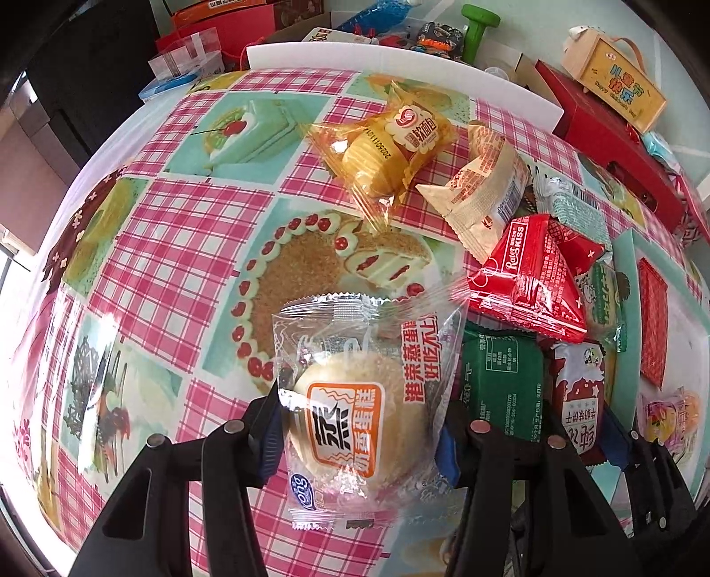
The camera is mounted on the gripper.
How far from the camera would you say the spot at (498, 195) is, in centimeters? 12.2 cm
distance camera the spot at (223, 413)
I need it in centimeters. 12.0 cm
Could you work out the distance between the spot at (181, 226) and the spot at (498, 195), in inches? 7.8 in
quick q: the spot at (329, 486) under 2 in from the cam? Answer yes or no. No
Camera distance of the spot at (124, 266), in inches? 5.7 in
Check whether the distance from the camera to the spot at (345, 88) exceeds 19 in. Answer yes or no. No
